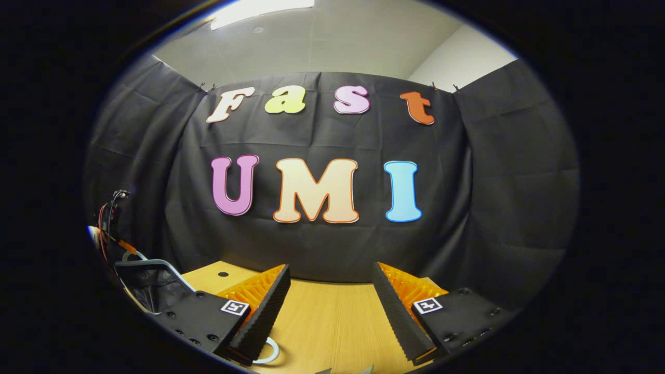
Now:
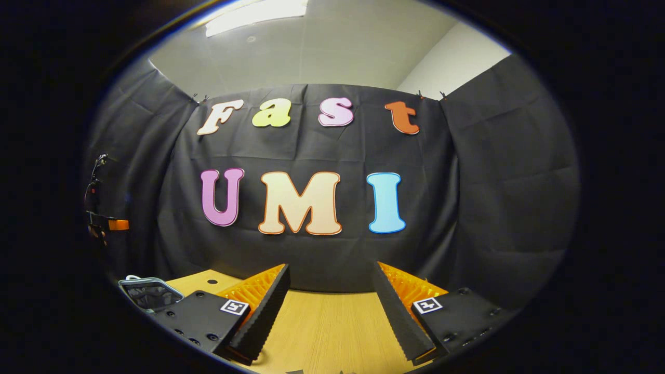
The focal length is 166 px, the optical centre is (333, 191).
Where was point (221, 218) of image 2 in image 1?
[233, 207]
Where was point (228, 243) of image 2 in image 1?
[241, 233]
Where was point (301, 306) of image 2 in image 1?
[317, 298]
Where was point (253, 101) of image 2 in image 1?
[265, 88]
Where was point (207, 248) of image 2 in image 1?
[218, 238]
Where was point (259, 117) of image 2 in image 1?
[272, 104]
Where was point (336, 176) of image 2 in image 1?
[354, 164]
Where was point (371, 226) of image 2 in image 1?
[388, 215]
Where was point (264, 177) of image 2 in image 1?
[279, 164]
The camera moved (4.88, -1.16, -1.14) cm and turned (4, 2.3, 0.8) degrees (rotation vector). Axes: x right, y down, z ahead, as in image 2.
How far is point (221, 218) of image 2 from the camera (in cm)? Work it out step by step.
Match in image 1: (233, 207)
Lens distortion: too large to triangulate
Depth ≈ 69.0 cm
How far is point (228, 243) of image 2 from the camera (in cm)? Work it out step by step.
Match in image 1: (241, 233)
Lens distortion: too large to triangulate
Depth ≈ 67.8 cm
